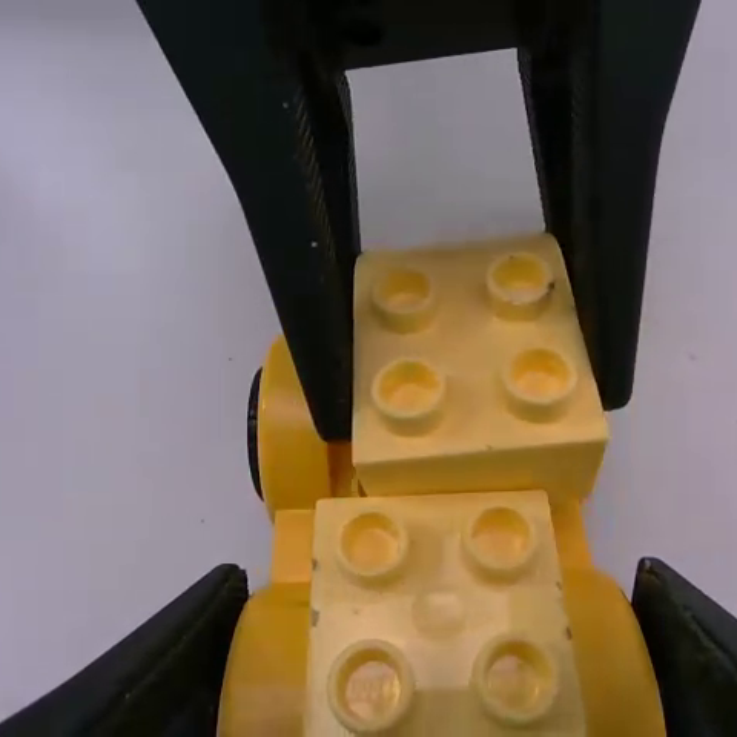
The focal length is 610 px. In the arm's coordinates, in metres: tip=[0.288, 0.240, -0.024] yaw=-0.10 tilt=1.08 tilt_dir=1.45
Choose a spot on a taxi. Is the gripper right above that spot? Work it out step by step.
Taxi: at (608, 668)
Where the gripper would land: (437, 596)
Error right in the picture ≈ 0.020 m
Error up in the picture ≈ -0.013 m
Picture right, in the arm's axes = (cos(yaw), sin(yaw)) = (cos(-0.10), sin(-0.10)) = (0.995, -0.100)
Picture up, in the arm's axes = (-sin(yaw), cos(yaw)) = (0.100, 0.995)
Move = error right · picture right + error up · picture up = 0.020 · (0.995, -0.100) + (-0.013) · (0.100, 0.995) = (0.019, -0.015) m
Target = tip + move = (0.288, 0.240) + (0.019, -0.015) = (0.307, 0.225) m
Length of the move = √(0.019² + (-0.015)²) = 0.024 m
Lined up (within 0.02 m)? 0.024 ≥ 0.02, so no
